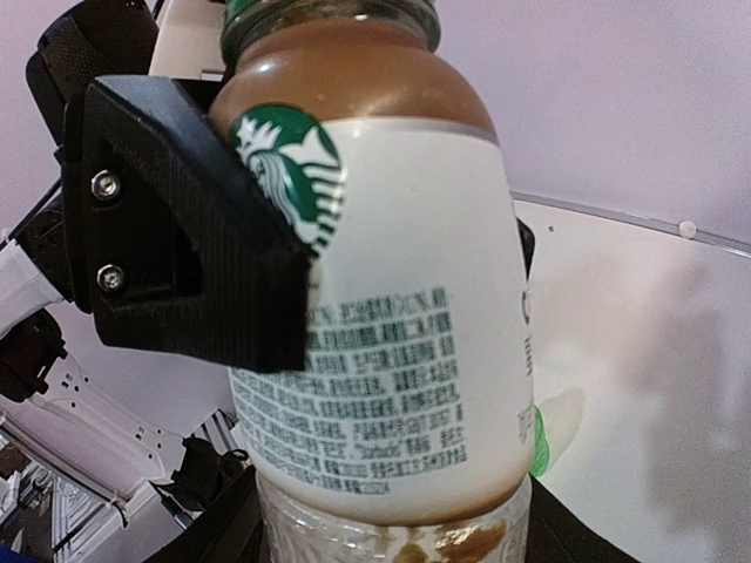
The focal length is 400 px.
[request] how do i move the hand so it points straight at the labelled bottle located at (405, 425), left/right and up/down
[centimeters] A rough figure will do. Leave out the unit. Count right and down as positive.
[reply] 0, -5
